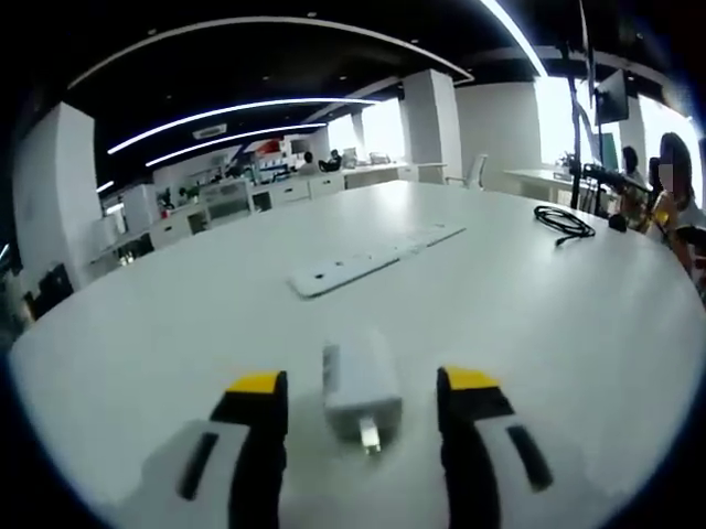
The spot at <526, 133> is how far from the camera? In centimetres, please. 312.2 centimetres.
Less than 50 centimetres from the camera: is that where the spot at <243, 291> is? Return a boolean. True
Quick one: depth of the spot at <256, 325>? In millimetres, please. 197 millimetres.
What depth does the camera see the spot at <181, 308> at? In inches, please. 9.2 inches.
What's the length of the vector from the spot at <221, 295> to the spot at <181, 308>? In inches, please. 2.5 inches.
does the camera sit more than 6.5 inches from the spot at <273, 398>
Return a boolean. False
